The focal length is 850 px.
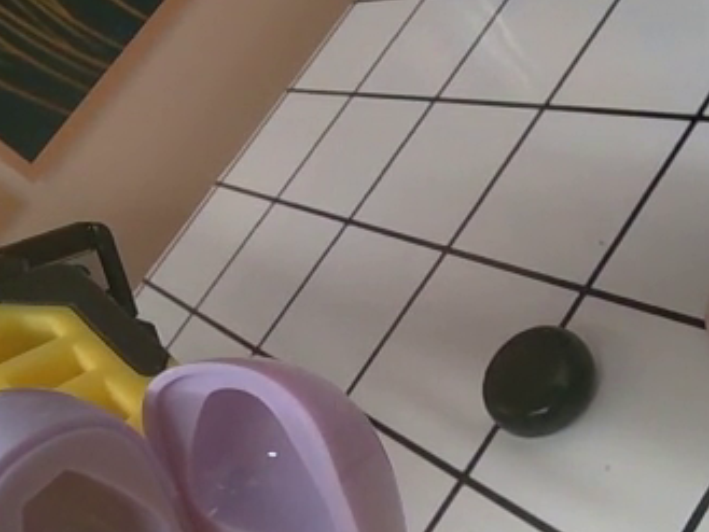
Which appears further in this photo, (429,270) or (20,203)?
(20,203)

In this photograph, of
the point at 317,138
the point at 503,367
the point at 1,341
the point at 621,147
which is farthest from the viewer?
the point at 317,138

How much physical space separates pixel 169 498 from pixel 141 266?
66.0 cm

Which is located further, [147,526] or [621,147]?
[621,147]

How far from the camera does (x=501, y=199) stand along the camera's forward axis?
45.8cm

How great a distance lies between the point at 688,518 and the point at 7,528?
0.268 metres

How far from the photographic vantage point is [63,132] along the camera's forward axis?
2.317 feet

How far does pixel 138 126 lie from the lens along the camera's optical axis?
73.6cm

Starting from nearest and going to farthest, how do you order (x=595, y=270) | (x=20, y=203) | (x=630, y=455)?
1. (x=630, y=455)
2. (x=595, y=270)
3. (x=20, y=203)

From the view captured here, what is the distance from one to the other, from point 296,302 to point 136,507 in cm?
44.7

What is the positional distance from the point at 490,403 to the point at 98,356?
25.3 centimetres

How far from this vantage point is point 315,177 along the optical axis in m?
0.608

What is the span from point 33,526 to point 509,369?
295 mm

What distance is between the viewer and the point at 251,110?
78.5 centimetres

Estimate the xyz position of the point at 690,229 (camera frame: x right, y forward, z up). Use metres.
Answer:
(0.144, 0.363, 0.015)

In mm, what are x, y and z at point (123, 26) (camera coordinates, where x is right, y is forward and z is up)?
(-191, 717, 198)

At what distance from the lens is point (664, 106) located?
1.372 ft

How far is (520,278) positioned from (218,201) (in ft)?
1.126

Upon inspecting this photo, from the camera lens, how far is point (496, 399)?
35.2 cm

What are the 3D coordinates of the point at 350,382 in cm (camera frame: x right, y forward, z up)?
(-0.2, 45.0, -6.2)

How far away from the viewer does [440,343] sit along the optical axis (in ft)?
1.389

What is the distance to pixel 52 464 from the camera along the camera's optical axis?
7.5 cm
